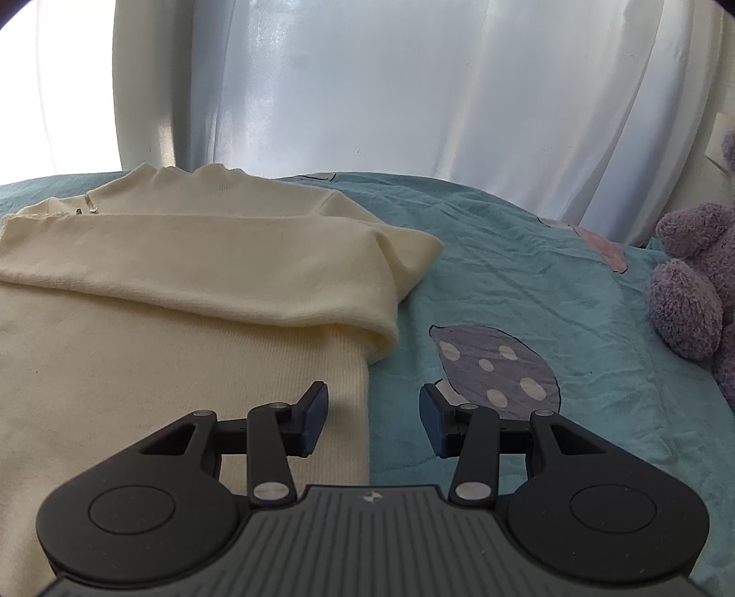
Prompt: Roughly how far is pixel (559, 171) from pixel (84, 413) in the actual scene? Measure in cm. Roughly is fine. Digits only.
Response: 62

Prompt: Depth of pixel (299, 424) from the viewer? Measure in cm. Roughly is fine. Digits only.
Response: 9

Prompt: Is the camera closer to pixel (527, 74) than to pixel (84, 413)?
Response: No.

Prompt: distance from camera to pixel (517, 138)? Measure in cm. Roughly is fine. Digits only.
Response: 42

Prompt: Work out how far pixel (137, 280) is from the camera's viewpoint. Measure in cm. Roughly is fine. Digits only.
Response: 19

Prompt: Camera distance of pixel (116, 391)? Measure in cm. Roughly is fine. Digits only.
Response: 15

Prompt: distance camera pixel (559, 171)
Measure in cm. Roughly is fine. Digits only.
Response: 45

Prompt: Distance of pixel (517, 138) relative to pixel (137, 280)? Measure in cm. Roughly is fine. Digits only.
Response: 49

